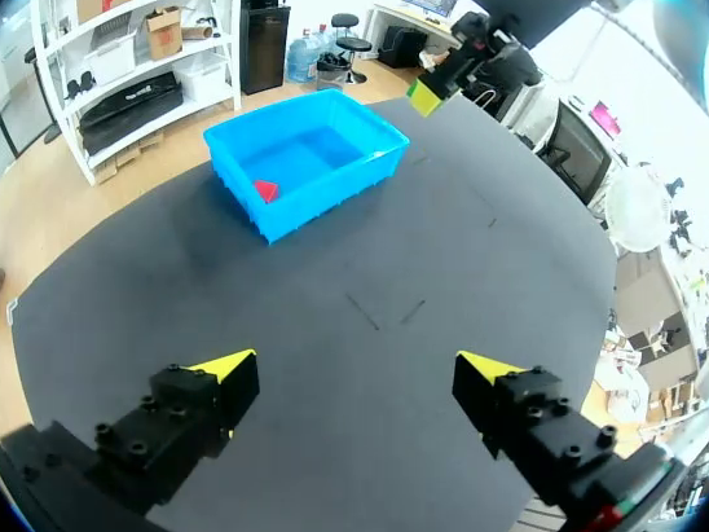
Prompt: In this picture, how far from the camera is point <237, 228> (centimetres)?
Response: It's about 30.5 cm away.

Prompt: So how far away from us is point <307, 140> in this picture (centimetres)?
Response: I'd estimate 39.4 cm.

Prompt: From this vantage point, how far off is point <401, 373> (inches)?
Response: Roughly 10.4 in.

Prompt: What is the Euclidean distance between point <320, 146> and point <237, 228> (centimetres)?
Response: roughly 18.7 cm

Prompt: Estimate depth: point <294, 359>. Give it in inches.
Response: Point <294, 359> sits about 9.8 in away.

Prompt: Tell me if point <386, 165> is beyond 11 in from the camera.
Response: yes

